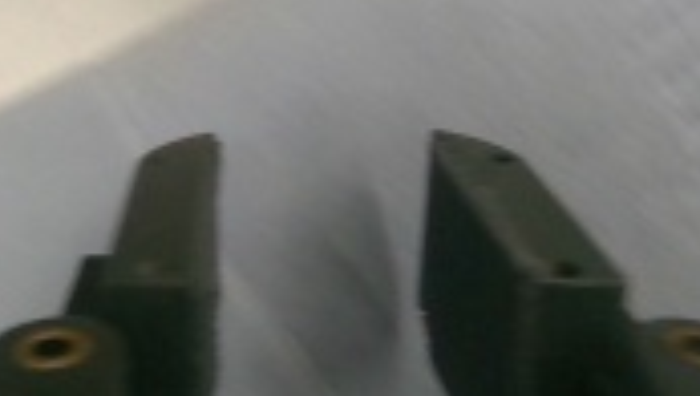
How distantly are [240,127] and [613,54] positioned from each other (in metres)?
0.09

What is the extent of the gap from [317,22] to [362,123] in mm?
32

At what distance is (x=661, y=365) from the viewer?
0.07 meters

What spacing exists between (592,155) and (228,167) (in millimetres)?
76

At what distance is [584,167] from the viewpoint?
189mm

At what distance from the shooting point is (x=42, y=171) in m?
0.18

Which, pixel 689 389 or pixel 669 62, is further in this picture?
pixel 669 62

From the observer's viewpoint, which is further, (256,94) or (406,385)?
(256,94)

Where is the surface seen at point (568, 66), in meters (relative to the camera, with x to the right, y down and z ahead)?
(0.048, -0.030, 0.202)

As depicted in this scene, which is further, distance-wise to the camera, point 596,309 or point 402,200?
point 402,200

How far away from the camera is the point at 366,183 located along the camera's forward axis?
18.2 centimetres

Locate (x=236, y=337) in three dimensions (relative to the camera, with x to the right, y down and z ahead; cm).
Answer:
(-2.2, 2.6, 16.4)

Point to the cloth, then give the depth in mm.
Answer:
[697, 18], 212 mm

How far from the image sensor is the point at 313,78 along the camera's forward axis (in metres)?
0.20

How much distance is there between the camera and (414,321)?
168 mm

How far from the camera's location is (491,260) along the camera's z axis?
0.09 metres

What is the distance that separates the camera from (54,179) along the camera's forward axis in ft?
0.60

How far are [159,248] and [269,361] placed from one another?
3.39 inches
